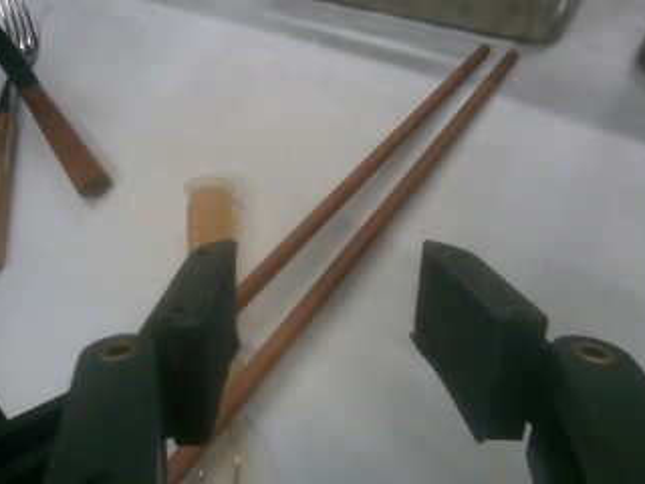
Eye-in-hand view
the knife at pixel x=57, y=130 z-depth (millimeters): 219
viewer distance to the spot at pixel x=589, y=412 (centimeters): 6
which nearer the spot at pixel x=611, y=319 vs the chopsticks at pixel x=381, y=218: spot at pixel x=611, y=319
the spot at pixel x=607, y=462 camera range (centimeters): 5
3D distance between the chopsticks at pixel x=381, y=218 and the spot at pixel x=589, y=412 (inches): 4
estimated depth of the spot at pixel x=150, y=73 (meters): 0.23
